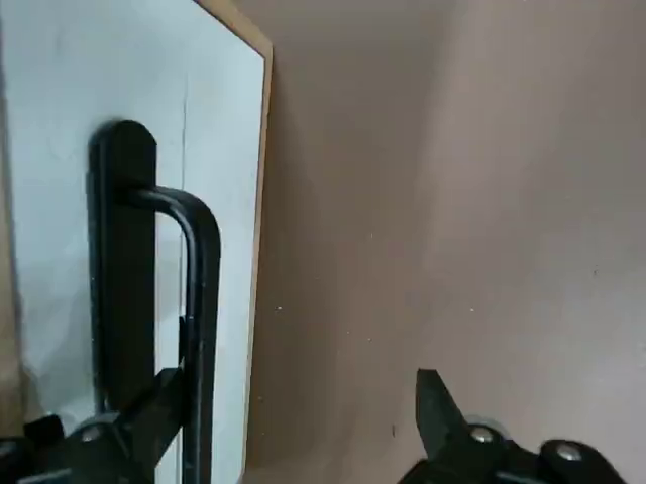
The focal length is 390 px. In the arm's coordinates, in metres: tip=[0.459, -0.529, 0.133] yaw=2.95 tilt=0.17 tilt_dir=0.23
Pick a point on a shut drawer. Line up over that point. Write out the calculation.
Shut drawer: pixel (122, 202)
Where the gripper would land: (343, 284)
Gap right in the picture ≈ -0.055 m
Gap up in the picture ≈ 0.070 m
Picture right, in the arm's axes = (cos(yaw), sin(yaw)) = (cos(2.95), sin(2.95)) = (-0.982, 0.190)
Picture up, in the arm's axes = (-sin(yaw), cos(yaw)) = (-0.190, -0.982)
Move = gap right * picture right + gap up * picture up = -0.055 * (-0.982, 0.190) + 0.070 * (-0.190, -0.982) = (0.041, -0.079) m
Target = tip + move = (0.459, -0.529) + (0.041, -0.079) = (0.500, -0.608) m
Length of the move = sqrt(0.041^2 + (-0.079)^2) = 0.089 m
Lined up before moving (within 0.02 m)? 0.089 >= 0.02, so no
